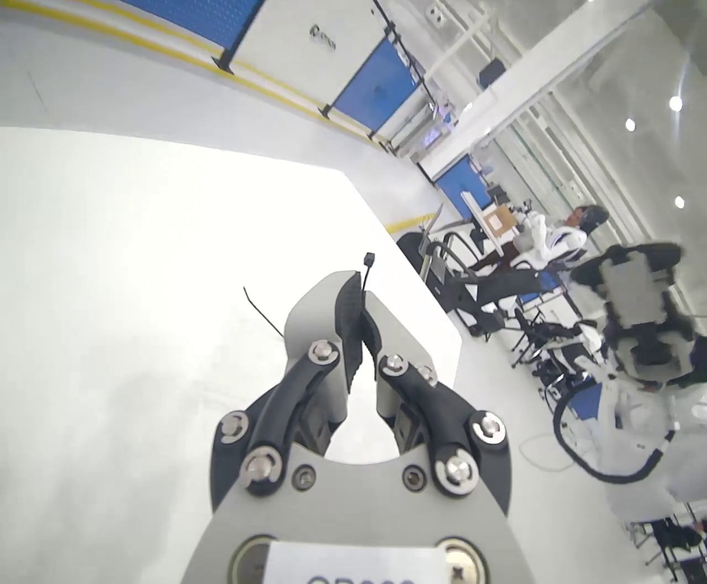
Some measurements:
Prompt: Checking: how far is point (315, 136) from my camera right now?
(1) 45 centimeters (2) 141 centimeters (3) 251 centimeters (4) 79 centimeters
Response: (3) 251 centimeters

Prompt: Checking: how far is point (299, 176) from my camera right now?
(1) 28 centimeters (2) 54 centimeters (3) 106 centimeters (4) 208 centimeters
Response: (2) 54 centimeters

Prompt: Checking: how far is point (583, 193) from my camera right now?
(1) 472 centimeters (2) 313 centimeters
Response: (1) 472 centimeters

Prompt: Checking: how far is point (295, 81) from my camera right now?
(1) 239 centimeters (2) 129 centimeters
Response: (1) 239 centimeters

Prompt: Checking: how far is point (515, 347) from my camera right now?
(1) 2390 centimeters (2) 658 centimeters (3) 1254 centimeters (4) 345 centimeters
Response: (4) 345 centimeters

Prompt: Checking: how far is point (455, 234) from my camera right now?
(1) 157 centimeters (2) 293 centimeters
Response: (1) 157 centimeters

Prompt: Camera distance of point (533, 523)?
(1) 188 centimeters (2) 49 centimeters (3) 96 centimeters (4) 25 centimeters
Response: (1) 188 centimeters

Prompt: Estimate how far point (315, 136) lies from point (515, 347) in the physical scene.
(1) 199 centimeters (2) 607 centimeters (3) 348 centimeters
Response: (3) 348 centimeters

